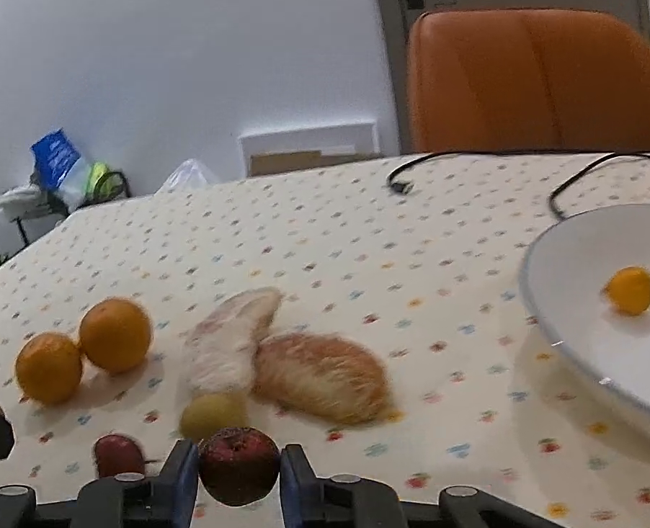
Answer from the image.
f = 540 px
the plate at x=581, y=267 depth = 10.4 in.
distance camera to the dark red fruit at x=237, y=464 = 4.8 in.
more remote of the surface at x=37, y=218 and the surface at x=442, y=190 = The surface at x=37, y=218.
the surface at x=403, y=423 depth estimate = 8.3 in.
depth reading for the surface at x=300, y=14 = 61.9 in.
the surface at x=571, y=55 observed depth = 25.6 in.
d(the plate at x=581, y=267, the surface at x=37, y=218) = 84.6 in.
closest between the surface at x=205, y=249 and the surface at x=587, y=400 = The surface at x=587, y=400.
